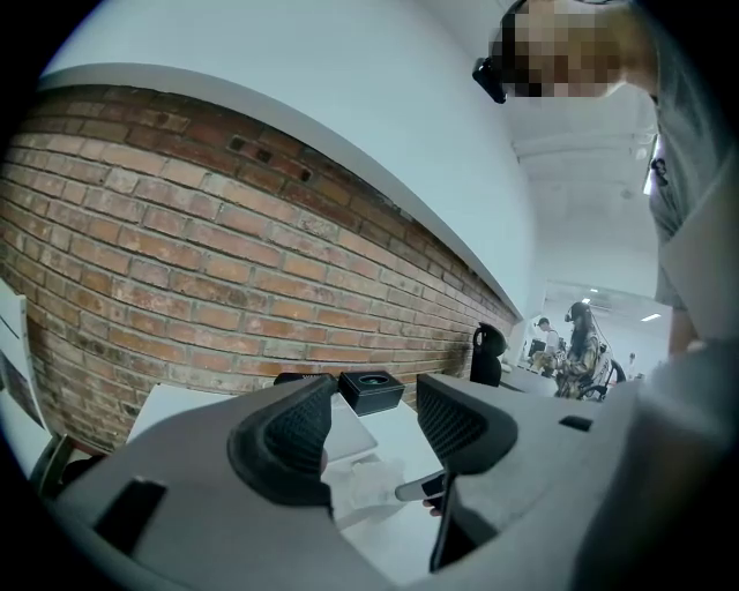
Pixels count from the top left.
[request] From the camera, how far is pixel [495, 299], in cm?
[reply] The depth is 137.7 cm.
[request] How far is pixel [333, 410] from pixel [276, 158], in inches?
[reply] Just about 24.9 in.
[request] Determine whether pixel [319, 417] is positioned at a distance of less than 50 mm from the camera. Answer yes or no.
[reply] no
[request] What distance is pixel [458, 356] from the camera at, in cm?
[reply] The depth is 107.9 cm.
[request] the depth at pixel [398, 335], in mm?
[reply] 686 mm from the camera.
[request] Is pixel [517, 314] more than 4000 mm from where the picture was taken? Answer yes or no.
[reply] no
